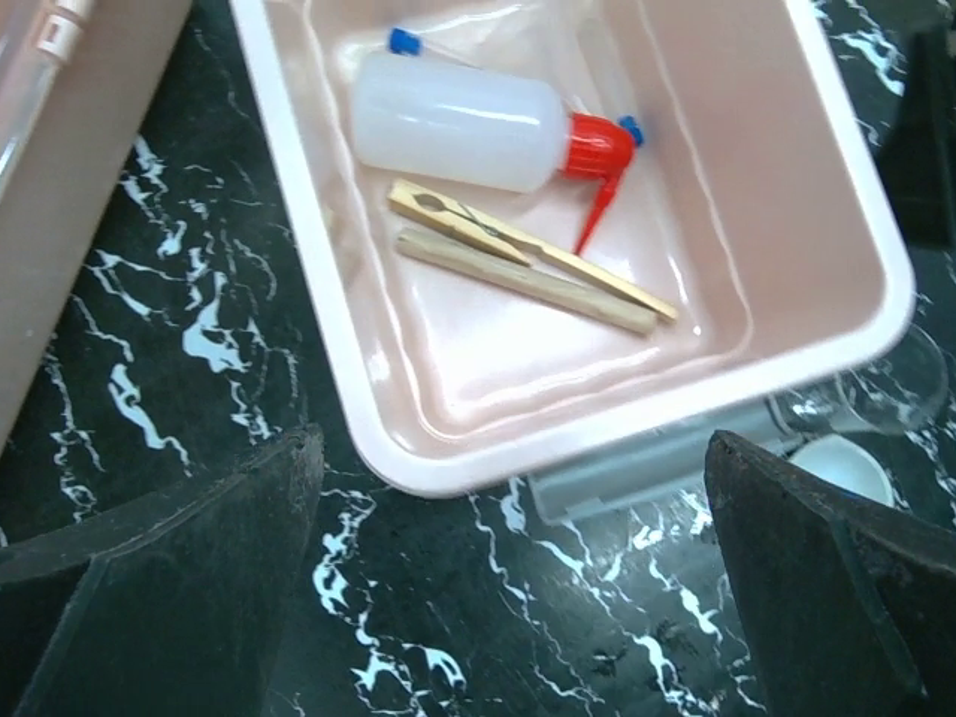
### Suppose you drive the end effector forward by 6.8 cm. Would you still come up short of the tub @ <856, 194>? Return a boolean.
True

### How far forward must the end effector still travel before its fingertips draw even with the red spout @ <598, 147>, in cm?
About 22.5 cm

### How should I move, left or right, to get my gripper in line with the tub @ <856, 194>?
Right

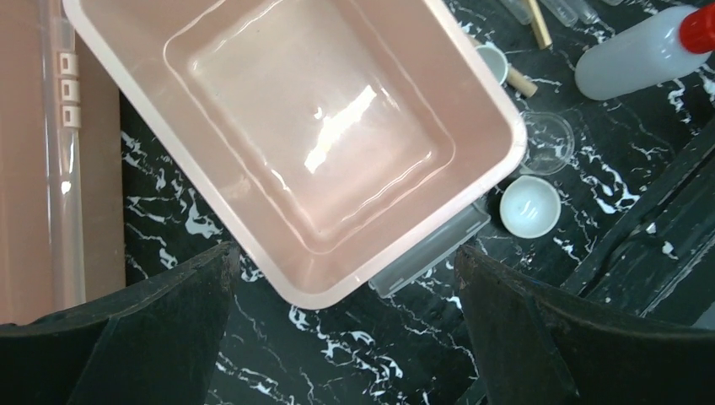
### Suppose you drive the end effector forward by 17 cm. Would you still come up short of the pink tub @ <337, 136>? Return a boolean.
True

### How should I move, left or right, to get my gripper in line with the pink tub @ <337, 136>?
Left

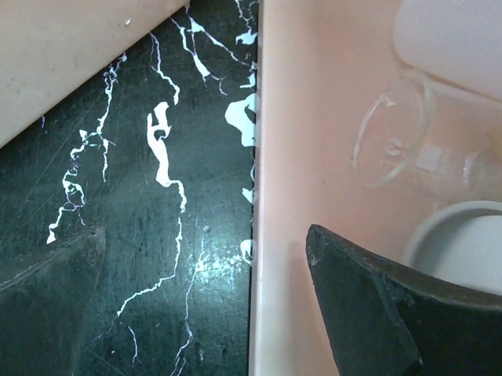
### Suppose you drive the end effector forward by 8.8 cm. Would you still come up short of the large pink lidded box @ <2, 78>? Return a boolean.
False

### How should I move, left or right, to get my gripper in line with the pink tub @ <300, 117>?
Right

